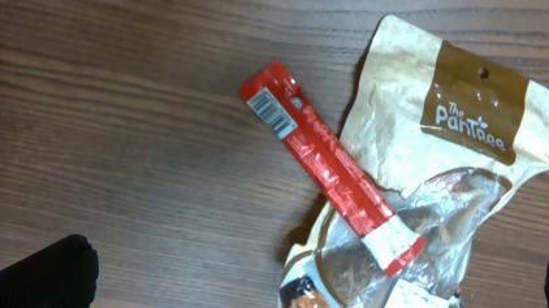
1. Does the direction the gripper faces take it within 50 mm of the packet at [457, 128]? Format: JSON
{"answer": false}
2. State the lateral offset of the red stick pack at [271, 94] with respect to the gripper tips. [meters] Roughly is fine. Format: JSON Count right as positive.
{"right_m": -0.03}
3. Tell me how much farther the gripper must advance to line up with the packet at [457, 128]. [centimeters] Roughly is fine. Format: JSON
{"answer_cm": 16}
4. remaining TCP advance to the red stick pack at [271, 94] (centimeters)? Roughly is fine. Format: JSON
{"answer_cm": 17}
